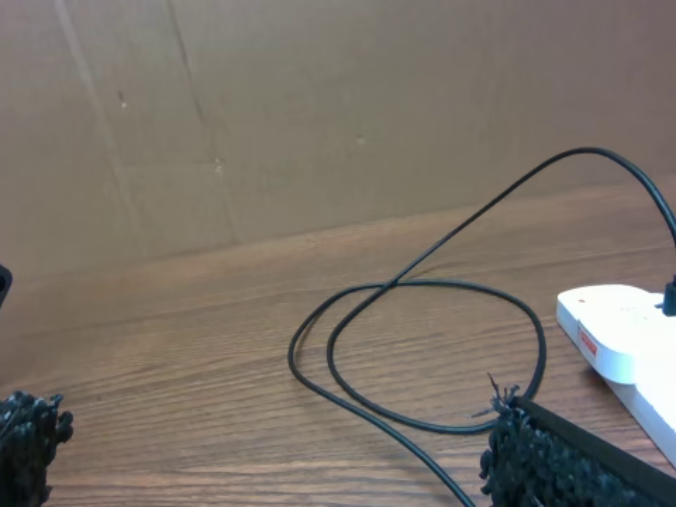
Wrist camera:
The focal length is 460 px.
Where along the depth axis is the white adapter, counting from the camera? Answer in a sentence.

By my estimate, the white adapter is 25.5 cm from the camera.

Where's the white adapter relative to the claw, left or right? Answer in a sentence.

Measured against the claw, the white adapter lies right.

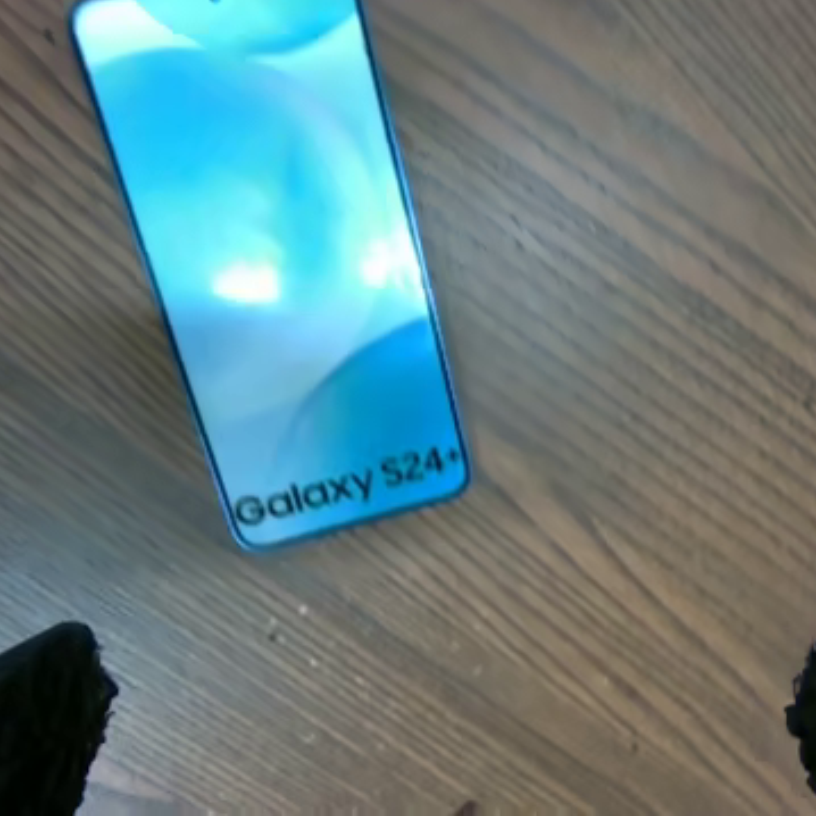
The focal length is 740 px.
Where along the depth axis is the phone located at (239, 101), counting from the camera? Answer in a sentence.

By my estimate, the phone is 19.7 cm from the camera.

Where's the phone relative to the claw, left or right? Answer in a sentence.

Measured against the claw, the phone lies left.

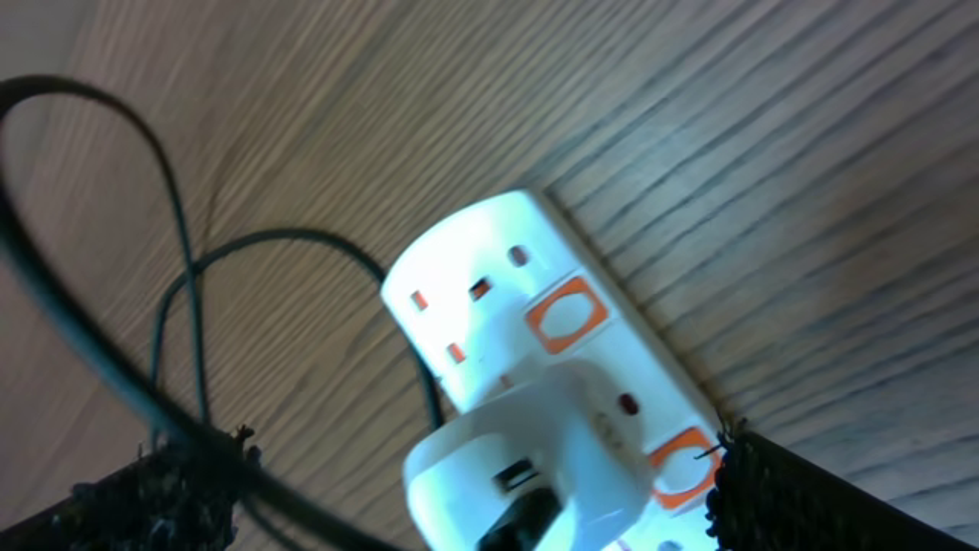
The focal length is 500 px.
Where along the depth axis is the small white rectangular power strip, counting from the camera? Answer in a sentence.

By my estimate, the small white rectangular power strip is 15.6 cm from the camera.

